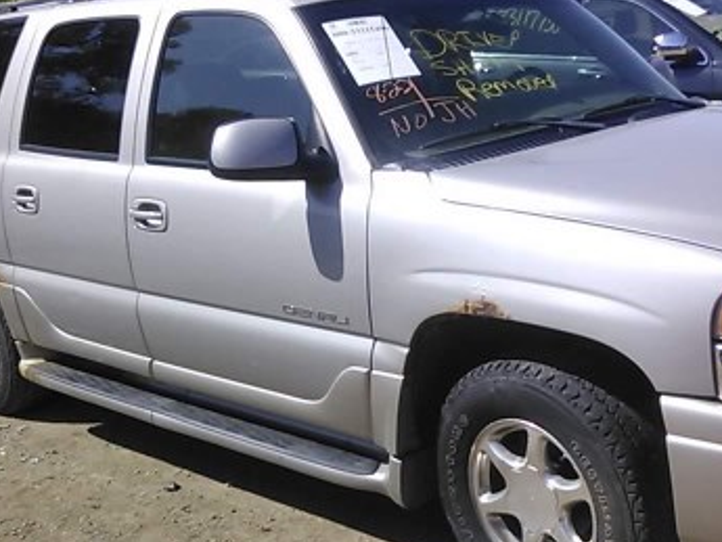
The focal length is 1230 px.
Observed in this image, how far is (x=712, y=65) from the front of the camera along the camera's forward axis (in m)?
8.63

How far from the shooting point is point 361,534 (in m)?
4.37

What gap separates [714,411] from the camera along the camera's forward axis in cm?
298

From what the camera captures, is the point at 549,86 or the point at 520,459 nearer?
the point at 520,459

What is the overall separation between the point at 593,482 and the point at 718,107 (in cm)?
187

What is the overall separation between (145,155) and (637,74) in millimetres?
1839

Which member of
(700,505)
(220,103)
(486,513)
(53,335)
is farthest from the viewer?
(53,335)

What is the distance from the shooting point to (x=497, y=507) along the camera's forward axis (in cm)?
360

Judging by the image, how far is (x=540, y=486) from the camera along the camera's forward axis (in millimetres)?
3464

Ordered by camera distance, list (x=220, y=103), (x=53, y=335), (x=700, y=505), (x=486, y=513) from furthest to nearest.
(x=53, y=335), (x=220, y=103), (x=486, y=513), (x=700, y=505)

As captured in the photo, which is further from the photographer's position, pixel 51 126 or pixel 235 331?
pixel 51 126

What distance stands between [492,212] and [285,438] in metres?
1.22

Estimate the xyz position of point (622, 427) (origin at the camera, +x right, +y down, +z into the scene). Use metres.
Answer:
(0.69, 0.41, 3.17)

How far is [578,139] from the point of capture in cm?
392

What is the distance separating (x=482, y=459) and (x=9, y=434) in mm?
2958

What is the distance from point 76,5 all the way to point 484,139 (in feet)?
6.62

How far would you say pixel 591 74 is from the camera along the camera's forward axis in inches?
175

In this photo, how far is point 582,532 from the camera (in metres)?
3.47

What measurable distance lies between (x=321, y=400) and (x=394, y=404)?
0.34 metres

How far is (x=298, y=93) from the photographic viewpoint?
13.2ft

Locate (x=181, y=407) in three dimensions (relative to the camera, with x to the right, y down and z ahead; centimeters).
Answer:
(-67, 51, 466)

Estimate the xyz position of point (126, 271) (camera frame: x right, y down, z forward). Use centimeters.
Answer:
(-87, 0, 464)
